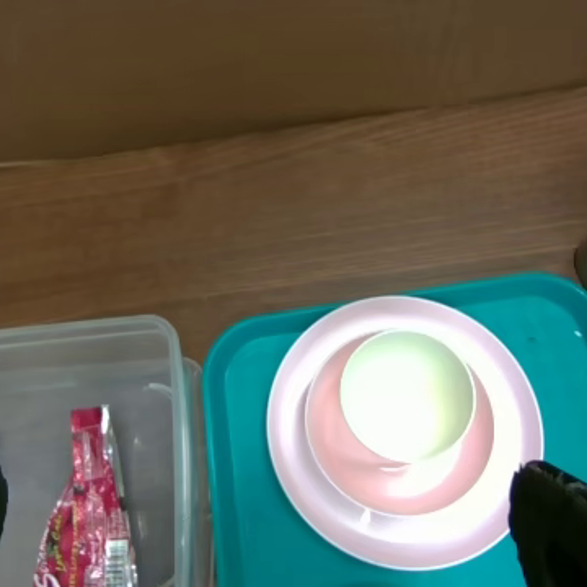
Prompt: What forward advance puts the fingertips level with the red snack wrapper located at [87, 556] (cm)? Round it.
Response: About 17 cm.

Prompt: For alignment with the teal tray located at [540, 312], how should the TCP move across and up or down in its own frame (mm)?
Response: Right 213 mm, then down 116 mm.

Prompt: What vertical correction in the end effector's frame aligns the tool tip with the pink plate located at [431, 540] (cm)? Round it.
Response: Down 22 cm.

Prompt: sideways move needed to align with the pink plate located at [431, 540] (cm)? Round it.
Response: Right 11 cm.

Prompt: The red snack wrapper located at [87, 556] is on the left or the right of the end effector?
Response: Left.

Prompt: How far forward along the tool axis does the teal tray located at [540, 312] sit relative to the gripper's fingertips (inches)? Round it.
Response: About 11 in.

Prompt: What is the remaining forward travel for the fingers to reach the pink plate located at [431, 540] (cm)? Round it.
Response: About 17 cm.

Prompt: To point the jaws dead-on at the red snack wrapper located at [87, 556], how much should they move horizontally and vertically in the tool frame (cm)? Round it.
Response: Left 12 cm, then down 24 cm.

